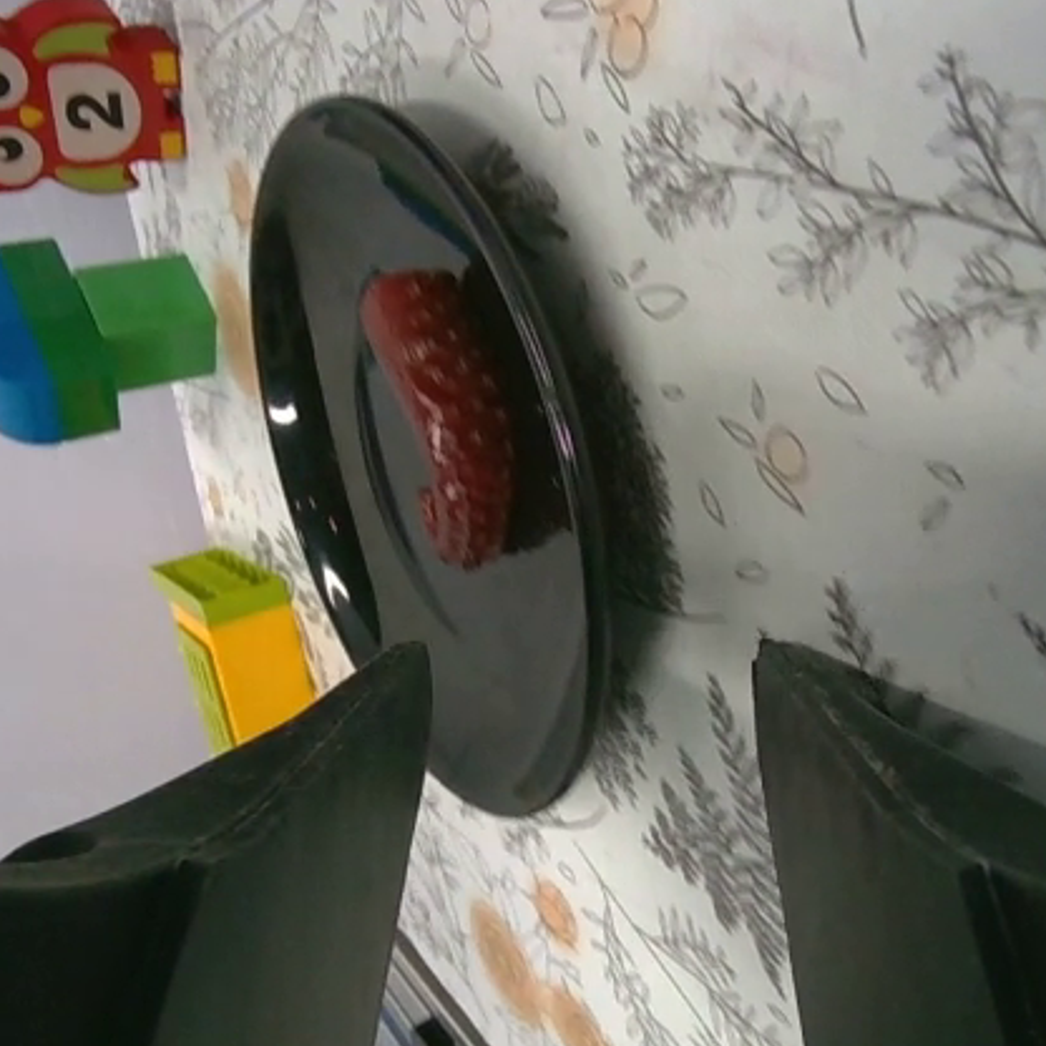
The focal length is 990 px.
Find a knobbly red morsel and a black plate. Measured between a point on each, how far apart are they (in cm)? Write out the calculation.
Knobbly red morsel: pixel (456, 418), depth ≈ 17.6 cm
Black plate: pixel (350, 204), depth ≈ 19.6 cm
Difference across the image ≈ 5.1 cm
Depth difference = 19.6 - 17.6 = 2.0 cm
Straight-line distance = sqrt(difference across the image^2 + depth difference^2) = sqrt(5.1^2 + 2.0^2) = 5.5 cm
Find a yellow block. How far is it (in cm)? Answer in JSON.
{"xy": [250, 644], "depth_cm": 37.1}
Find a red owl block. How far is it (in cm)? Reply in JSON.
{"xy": [44, 94], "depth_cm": 28.4}
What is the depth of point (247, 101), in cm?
26.3
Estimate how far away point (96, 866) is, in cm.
6.8
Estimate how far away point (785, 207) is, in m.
0.125
